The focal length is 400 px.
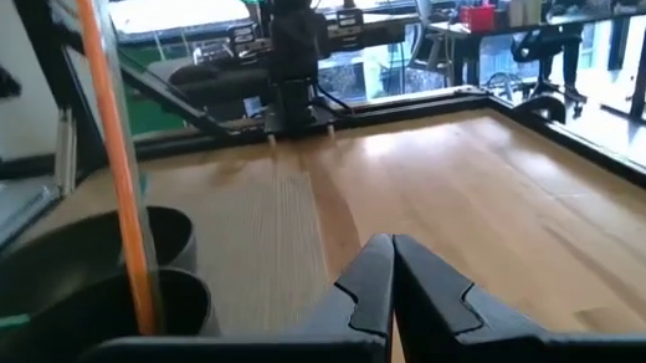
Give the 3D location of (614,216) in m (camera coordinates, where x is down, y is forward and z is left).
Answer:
(0.036, 0.378, -0.294)

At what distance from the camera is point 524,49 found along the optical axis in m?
3.281

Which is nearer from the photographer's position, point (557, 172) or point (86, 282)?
point (86, 282)

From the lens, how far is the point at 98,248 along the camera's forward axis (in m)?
0.373

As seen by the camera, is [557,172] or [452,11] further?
[452,11]

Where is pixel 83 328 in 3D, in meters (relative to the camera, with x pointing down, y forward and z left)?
(0.063, 0.178, 0.101)

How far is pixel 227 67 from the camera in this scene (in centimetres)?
111.6

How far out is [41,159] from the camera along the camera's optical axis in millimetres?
766

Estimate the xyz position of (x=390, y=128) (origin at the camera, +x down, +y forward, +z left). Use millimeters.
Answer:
(-96, 724, -125)

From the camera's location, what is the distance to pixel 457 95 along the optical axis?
2.640 feet

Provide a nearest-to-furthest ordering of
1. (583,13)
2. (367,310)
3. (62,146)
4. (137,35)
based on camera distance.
1. (367,310)
2. (62,146)
3. (583,13)
4. (137,35)

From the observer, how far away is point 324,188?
53.5cm

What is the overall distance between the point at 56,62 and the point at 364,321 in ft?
2.521

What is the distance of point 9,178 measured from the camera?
75.6 cm

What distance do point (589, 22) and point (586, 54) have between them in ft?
6.043

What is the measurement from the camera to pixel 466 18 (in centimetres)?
239.7

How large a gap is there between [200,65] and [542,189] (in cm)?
91.6

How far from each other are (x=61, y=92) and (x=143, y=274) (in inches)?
25.15

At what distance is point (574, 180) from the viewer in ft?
1.498

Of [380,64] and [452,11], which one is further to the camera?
[380,64]

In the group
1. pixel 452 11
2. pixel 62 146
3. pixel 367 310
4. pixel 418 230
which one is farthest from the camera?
pixel 452 11

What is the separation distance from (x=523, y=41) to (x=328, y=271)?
3558mm

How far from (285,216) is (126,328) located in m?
0.297
